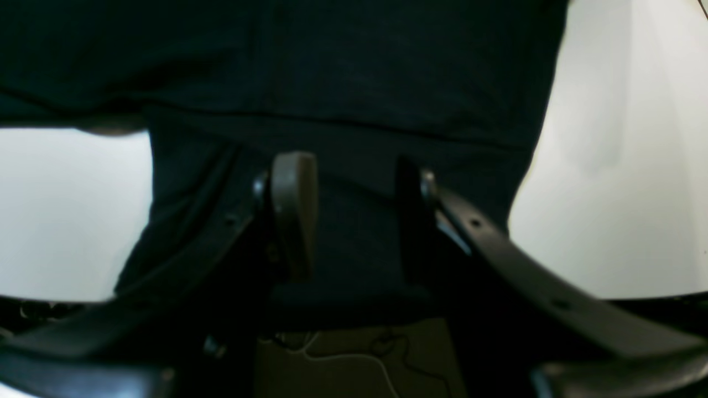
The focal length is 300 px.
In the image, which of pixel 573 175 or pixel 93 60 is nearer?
pixel 93 60

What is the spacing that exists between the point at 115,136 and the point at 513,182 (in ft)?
0.85

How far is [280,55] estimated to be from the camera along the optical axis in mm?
208

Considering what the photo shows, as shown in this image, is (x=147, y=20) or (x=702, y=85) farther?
(x=702, y=85)

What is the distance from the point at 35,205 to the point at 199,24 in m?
0.14

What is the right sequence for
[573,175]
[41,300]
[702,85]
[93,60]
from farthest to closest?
[702,85] → [573,175] → [93,60] → [41,300]

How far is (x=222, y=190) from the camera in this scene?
0.579ft

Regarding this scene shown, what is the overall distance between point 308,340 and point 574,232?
198 mm

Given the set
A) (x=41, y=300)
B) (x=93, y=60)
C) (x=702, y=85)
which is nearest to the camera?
(x=41, y=300)

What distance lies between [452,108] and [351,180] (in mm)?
96

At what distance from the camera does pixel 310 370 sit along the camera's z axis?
6.39 inches

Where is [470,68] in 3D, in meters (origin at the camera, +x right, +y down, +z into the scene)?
(0.090, -0.101, 0.235)

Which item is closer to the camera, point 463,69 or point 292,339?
point 292,339

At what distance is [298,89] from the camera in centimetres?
20.4

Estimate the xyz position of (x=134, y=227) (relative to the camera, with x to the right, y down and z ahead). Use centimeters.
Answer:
(-12.1, 1.5, 16.5)

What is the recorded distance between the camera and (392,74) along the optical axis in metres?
0.22

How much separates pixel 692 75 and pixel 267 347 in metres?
0.43

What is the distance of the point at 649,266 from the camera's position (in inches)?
8.73

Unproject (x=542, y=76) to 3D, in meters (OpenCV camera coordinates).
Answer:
(0.153, -0.100, 0.246)

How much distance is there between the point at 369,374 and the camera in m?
0.17

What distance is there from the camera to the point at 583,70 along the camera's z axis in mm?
256

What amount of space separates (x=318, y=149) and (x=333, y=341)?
0.377 ft

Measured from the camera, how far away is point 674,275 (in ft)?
0.73
